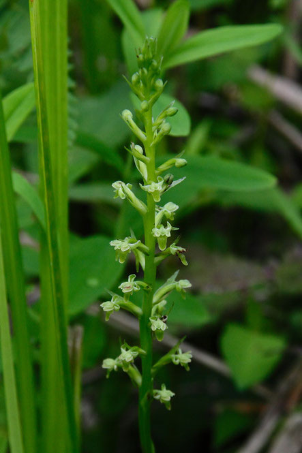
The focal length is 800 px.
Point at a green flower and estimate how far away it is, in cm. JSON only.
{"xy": [124, 247], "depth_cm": 29.0}
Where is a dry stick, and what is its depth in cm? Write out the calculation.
Position in the image: (185, 347)
Edges: (112, 316), (271, 394)
Size in pixels = sqrt((271 - 112)^2 + (394 - 316)^2) = 177 px
True size: about 10.9 cm
Distance from the camera = focal length * true size / size in pixels = 800 * 10.9 / 177 = 49.3 cm
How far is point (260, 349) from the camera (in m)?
0.501
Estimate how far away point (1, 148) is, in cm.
31.4
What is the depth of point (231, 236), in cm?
64.7
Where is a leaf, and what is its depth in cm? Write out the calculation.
Position in the image: (221, 41)
Edges: (163, 62), (281, 26)
Size in pixels = sqrt((281 - 163)^2 + (62 - 26)^2) = 123 px
True size: about 6.1 cm
Distance from the camera = focal length * true size / size in pixels = 800 * 6.1 / 123 = 39.7 cm
